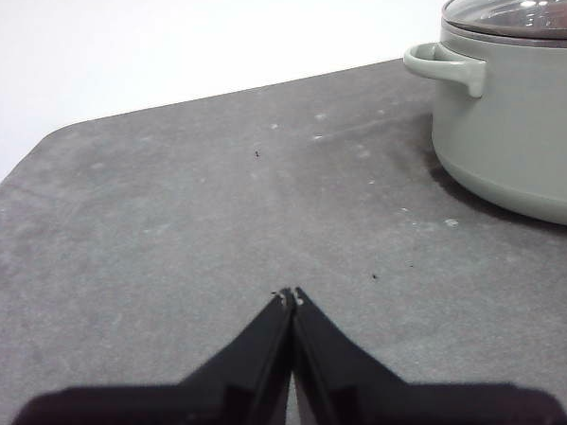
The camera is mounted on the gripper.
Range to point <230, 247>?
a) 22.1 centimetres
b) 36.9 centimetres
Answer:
b
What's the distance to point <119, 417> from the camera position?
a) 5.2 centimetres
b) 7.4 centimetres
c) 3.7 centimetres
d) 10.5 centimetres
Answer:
a
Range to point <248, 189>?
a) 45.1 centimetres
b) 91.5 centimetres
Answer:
a
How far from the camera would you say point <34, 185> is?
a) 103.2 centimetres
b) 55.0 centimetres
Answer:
b
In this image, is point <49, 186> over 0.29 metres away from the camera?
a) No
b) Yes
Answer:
b
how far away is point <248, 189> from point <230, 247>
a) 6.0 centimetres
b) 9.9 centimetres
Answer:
b
